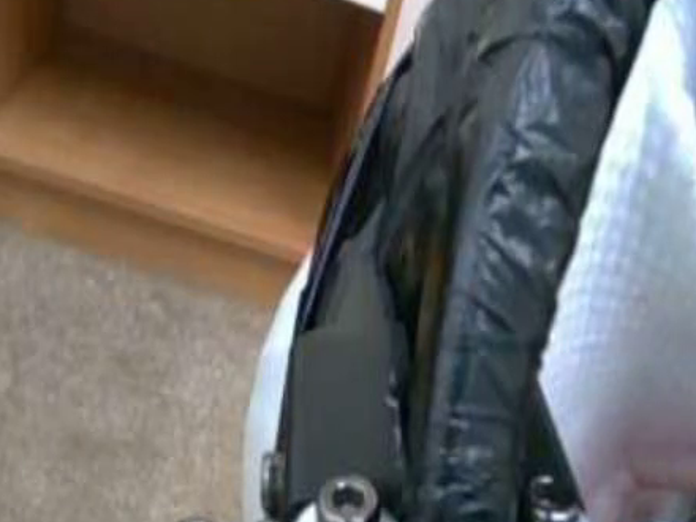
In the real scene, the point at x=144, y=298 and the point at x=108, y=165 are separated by 11.3 centimeters, point to point.
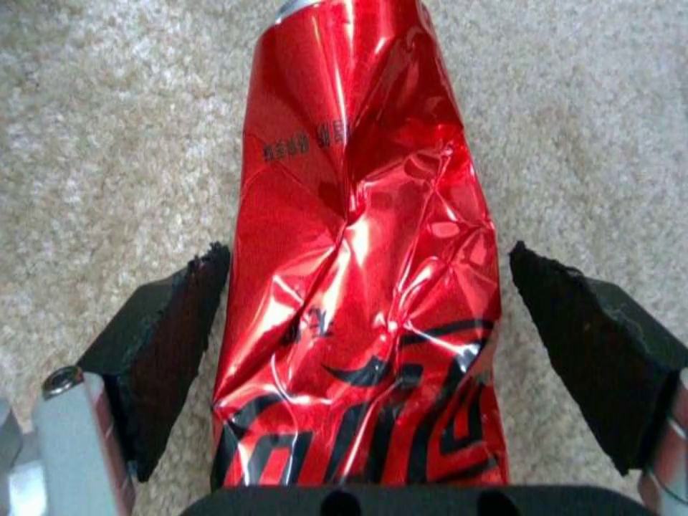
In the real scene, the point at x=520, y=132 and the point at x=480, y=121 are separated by 1.9 centimeters, point to point.
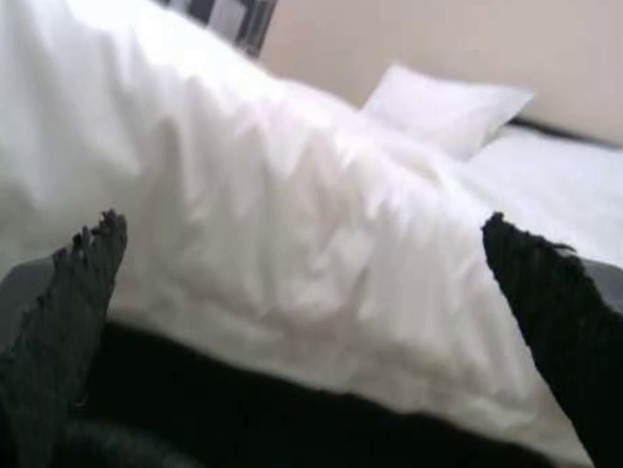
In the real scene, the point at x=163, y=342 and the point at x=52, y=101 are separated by 24.4 centimeters, point to point.
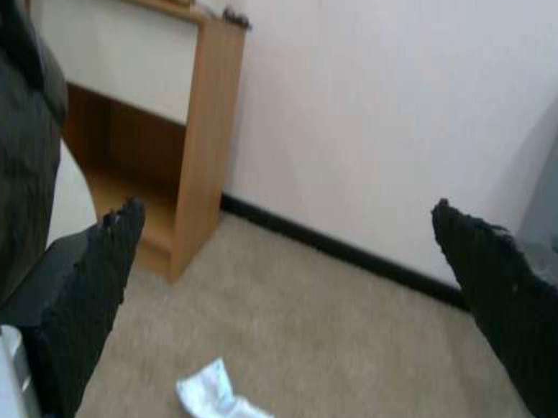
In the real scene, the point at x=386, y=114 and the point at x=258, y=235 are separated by 43.6 centimeters, point to point.
